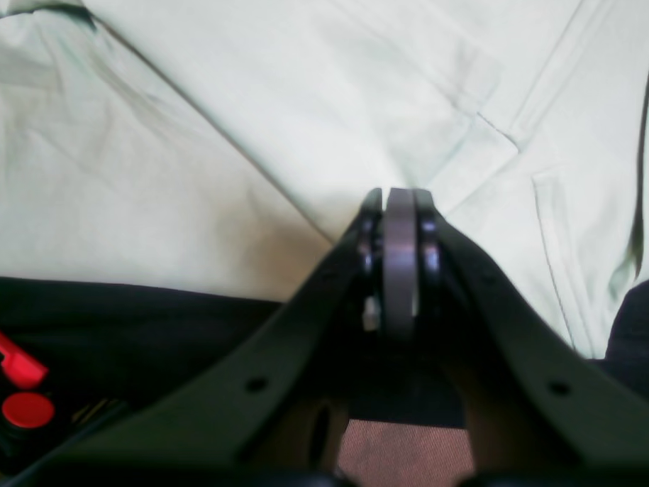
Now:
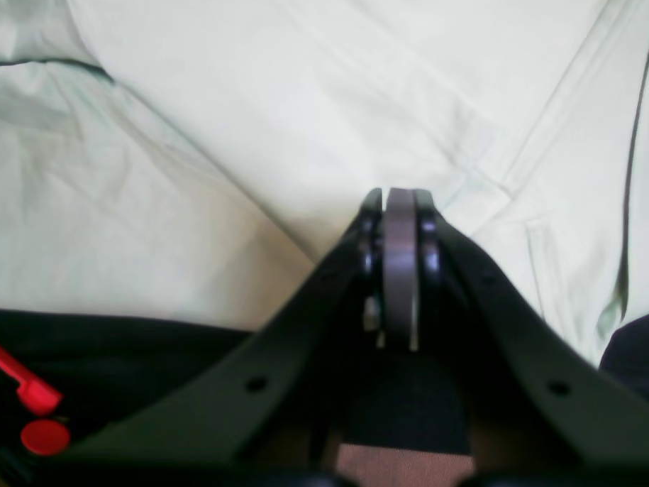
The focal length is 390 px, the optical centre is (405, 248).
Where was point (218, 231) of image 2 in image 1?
[207, 190]
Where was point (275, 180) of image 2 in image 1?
[267, 133]
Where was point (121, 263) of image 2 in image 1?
[106, 226]
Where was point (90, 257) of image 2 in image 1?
[73, 219]
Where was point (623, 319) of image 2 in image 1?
[637, 277]
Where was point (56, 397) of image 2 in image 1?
[41, 371]
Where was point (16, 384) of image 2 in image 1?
[0, 357]
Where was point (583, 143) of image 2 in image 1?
[595, 89]
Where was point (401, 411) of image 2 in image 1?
[403, 380]
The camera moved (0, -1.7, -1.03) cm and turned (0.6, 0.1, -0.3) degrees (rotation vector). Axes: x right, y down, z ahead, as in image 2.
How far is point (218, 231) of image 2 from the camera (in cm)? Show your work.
Match in image 1: (207, 190)
Lens distortion: small
With the camera's turn undone = (207, 190) rotated by (-0.6, -0.1, 0.3) degrees = (207, 193)
Parallax in y = 193 - 231 = -38 px
Pixels from centre = 193 - 248 = -55 px
Depth = (focal length * move down - pixels from centre * move ahead) / parallax = (390 * (-1.7) - (-55) * (-1.03)) / (-38) = (-663 - 56.65) / (-38) = -719.65 / (-38) = 18.9 cm
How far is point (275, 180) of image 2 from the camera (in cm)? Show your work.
Match in image 1: (267, 133)
Lens distortion: small
With the camera's turn undone = (267, 133) rotated by (-0.6, -0.1, 0.3) degrees = (267, 137)
Parallax in y = 137 - 180 = -43 px
Pixels from centre = 137 - 248 = -111 px
Depth = (focal length * move down - pixels from centre * move ahead) / parallax = (390 * (-1.7) - (-111) * (-1.03)) / (-43) = (-663 - 114.33) / (-43) = -777.33 / (-43) = 18.1 cm
